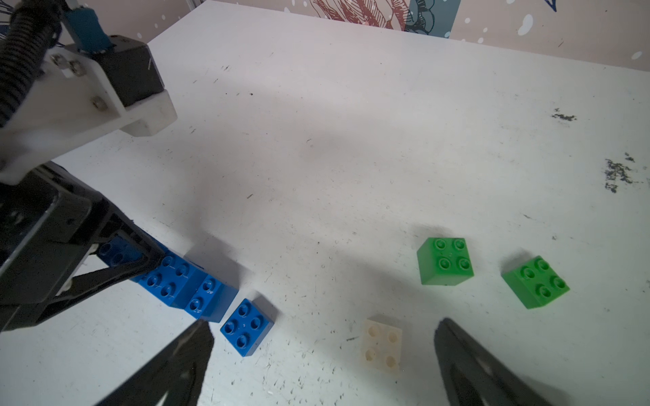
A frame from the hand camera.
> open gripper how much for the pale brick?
approx. 3.2 cm
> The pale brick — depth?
approx. 18.5 cm
